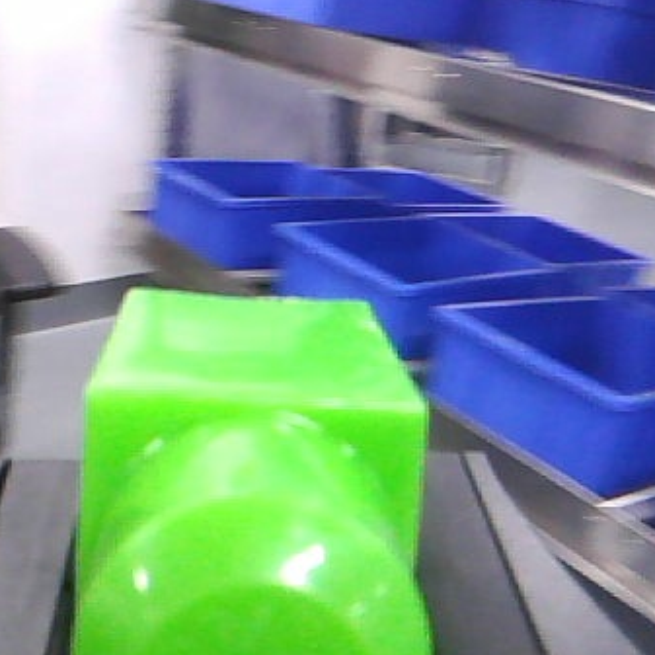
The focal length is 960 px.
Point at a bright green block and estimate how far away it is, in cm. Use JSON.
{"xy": [250, 503], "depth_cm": 8.0}
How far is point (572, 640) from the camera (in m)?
0.082
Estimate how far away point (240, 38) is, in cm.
189.2
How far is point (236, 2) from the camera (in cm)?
189.8
